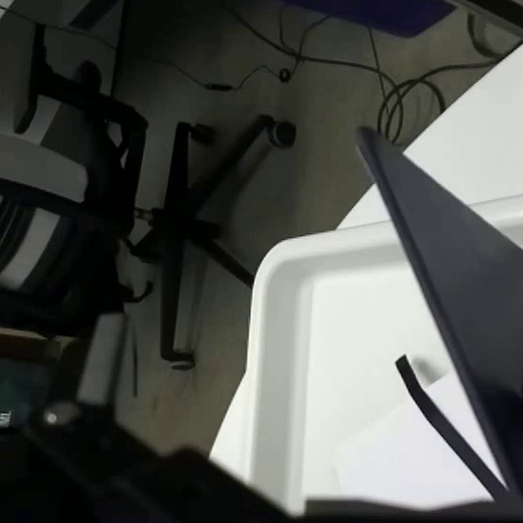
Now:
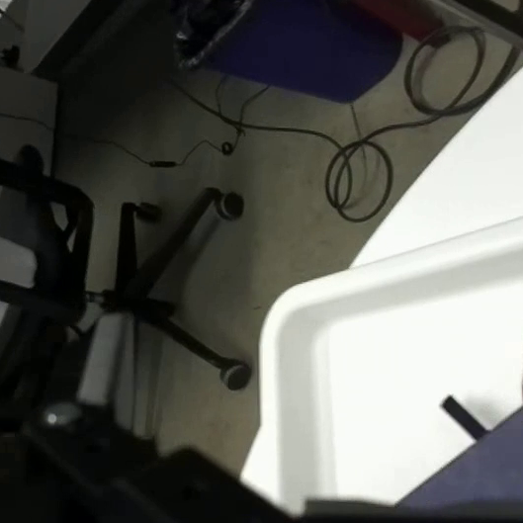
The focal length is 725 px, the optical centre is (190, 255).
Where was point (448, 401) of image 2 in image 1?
[401, 359]
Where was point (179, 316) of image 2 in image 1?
[224, 239]
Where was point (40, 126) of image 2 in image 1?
[100, 42]
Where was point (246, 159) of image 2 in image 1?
[301, 89]
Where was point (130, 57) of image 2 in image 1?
out of view
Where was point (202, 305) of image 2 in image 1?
[247, 229]
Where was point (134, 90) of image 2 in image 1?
[199, 6]
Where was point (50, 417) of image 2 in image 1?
on the gripper
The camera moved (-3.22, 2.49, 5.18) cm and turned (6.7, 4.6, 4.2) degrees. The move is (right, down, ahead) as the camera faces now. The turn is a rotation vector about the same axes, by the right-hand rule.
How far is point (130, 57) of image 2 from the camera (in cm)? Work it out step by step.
In image 1: out of view, so can't triangulate
Depth by eye ~ 272.9 cm
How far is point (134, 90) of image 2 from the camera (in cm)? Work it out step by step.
In image 1: (199, 6)
Lens distortion: small
With the camera's turn undone = (199, 6) rotated by (-6.7, -4.6, -4.2) degrees = (127, 99)
Parallax in y = 99 - 90 = 9 px, too small to triangulate
Depth by eye ~ 263.8 cm
